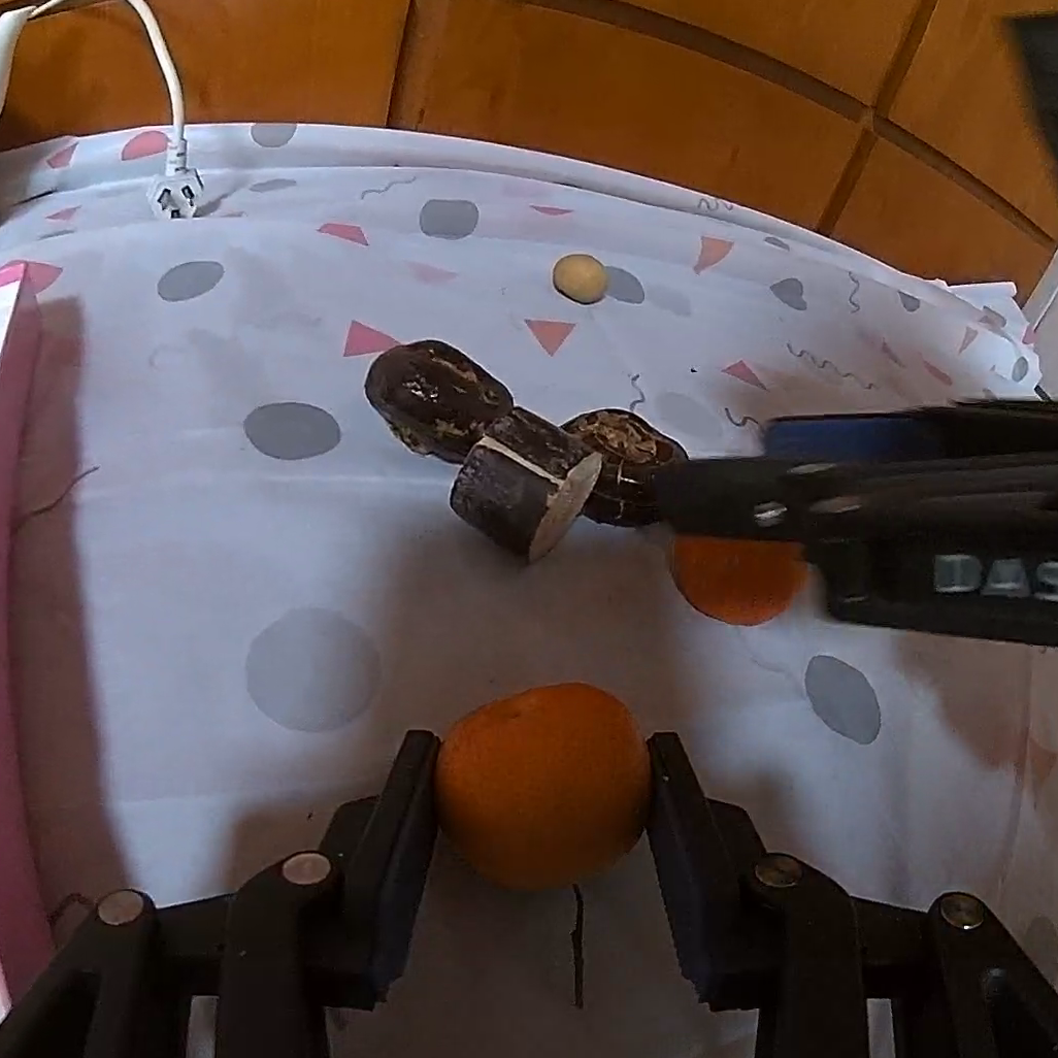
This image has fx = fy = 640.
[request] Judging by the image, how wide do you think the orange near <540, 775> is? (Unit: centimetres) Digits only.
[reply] 3.9
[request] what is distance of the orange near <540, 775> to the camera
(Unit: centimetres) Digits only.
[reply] 10.4
